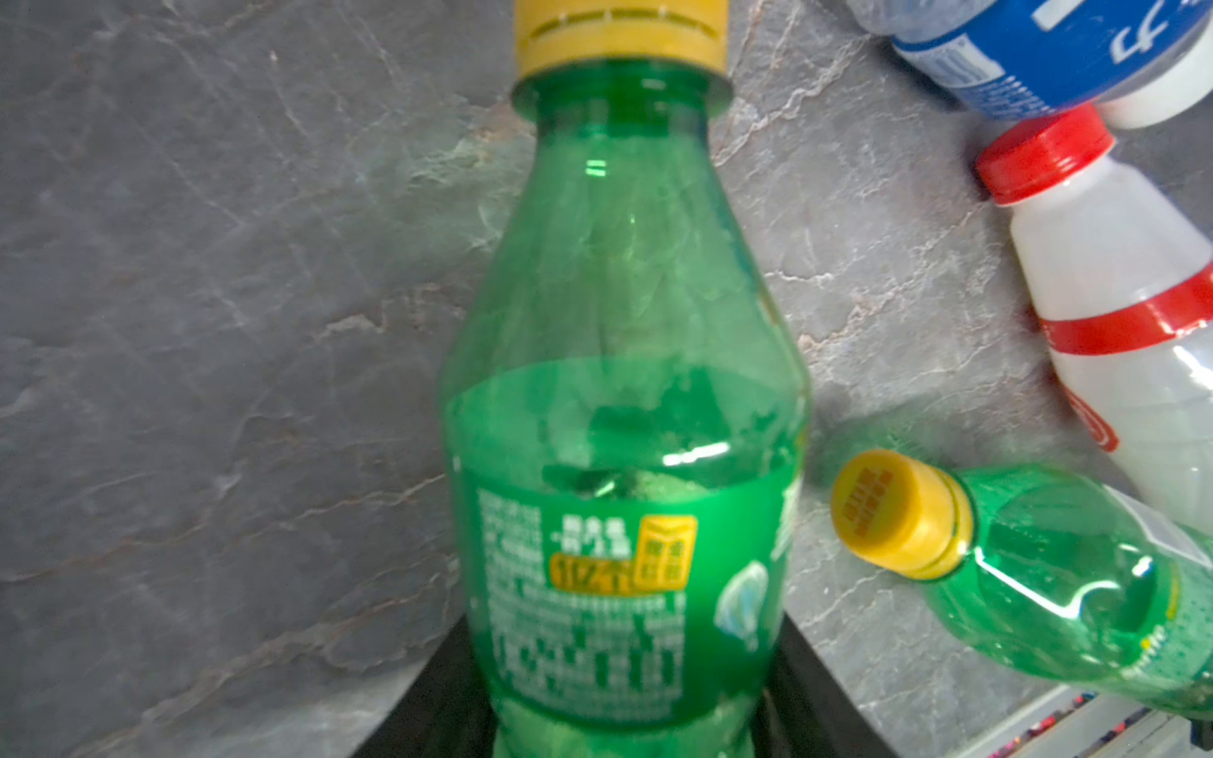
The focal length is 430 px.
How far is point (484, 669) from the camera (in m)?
0.07
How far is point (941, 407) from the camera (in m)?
0.16
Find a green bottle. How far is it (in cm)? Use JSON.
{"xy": [1063, 577], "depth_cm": 11.3}
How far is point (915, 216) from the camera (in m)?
0.15
